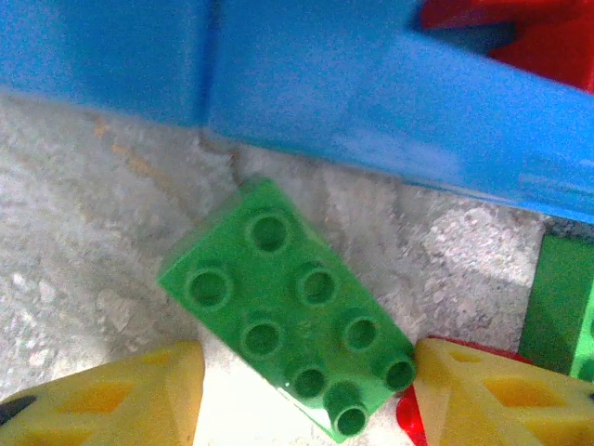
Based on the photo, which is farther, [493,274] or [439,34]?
[493,274]

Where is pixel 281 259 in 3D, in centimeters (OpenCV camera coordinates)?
(-0.4, 0.7, 7.5)

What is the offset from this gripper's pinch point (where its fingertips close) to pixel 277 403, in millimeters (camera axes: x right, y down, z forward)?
(-9, 18, 14)

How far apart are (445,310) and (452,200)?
0.036 meters

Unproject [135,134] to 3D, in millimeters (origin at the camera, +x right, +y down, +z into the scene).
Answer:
(-38, -21, 84)

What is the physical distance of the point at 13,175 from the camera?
3.13 inches

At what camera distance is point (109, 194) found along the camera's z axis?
3.35 inches

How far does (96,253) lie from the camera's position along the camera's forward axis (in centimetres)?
8.7

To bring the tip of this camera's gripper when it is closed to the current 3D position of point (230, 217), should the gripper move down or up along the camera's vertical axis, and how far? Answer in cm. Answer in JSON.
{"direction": "up", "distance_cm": 3.6}

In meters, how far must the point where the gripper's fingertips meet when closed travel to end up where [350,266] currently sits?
0.028

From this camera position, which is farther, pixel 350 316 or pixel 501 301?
pixel 501 301

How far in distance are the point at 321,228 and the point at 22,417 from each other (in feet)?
0.236

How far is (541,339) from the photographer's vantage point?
11.8cm

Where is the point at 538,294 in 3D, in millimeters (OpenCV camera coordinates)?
(79, 23, 120)

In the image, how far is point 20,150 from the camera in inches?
3.10

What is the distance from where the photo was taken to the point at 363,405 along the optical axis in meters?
0.085

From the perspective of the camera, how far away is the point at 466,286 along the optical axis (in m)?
0.116

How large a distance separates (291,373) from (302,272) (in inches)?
0.91

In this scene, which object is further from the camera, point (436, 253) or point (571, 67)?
point (436, 253)

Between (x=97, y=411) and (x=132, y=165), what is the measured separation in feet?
0.173

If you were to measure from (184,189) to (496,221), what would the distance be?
94mm

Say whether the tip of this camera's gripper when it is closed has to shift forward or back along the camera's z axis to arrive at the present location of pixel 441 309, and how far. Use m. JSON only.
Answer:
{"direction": "forward", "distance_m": 0.022}

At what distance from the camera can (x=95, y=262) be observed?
0.286ft

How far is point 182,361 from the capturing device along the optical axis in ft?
0.262
